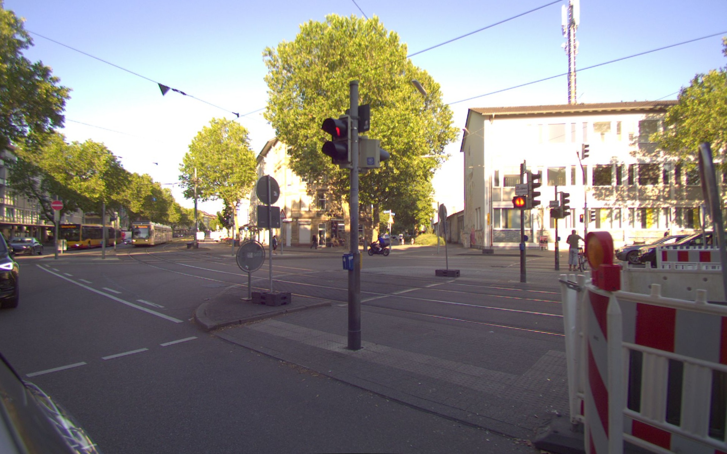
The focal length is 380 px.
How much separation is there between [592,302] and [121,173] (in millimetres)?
73638

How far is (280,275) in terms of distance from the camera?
14.8 metres

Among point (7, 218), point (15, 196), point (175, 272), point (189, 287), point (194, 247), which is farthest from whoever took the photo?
point (7, 218)

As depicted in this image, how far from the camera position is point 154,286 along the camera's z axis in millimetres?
11320

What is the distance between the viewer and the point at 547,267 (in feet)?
60.2

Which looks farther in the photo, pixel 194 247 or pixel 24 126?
pixel 194 247

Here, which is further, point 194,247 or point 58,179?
point 58,179

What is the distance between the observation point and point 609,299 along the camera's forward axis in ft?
28.4

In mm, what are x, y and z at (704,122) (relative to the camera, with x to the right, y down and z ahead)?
(21808, -6311, 23741)

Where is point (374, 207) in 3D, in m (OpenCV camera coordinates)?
(1.97, -2.16, 45.85)

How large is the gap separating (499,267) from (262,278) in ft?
37.6

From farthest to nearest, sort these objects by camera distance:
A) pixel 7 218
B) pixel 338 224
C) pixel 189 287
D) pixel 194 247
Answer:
pixel 7 218 → pixel 338 224 → pixel 194 247 → pixel 189 287

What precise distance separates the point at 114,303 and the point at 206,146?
183 ft

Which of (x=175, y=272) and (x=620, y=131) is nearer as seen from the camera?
(x=175, y=272)

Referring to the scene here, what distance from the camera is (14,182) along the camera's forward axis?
54178 mm

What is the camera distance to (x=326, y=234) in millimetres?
48783

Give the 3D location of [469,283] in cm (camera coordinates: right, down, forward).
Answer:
(346, 175, 1173)

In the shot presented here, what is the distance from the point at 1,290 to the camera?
293 inches

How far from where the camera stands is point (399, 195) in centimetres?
4606

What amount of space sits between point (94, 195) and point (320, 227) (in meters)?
37.5

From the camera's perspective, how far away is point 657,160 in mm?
32479

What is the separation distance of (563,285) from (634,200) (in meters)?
28.2

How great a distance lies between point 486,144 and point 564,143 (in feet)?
22.1
